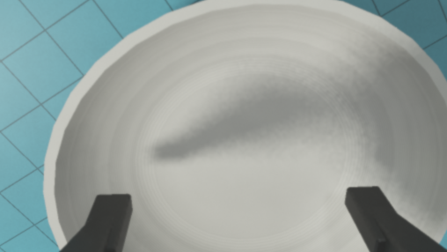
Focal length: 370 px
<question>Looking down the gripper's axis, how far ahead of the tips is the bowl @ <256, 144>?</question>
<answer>0.8 in</answer>
